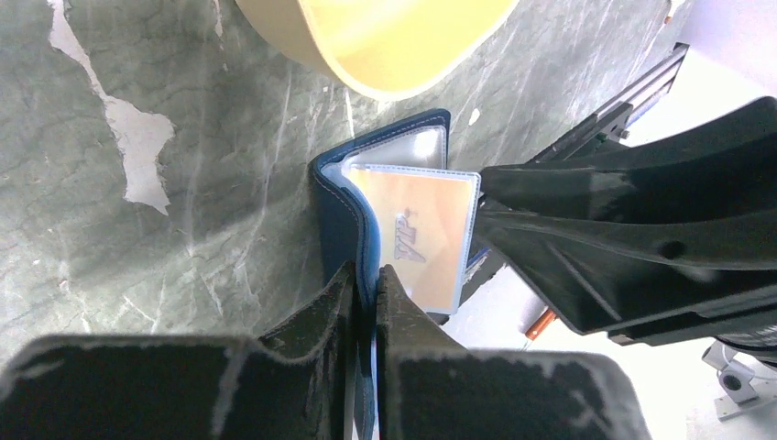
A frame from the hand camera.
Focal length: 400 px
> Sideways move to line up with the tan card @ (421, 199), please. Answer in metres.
Right: 0.021 metres.
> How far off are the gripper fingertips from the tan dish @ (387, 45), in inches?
About 3.1 inches.
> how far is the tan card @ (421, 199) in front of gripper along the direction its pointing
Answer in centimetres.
About 3.6 centimetres.
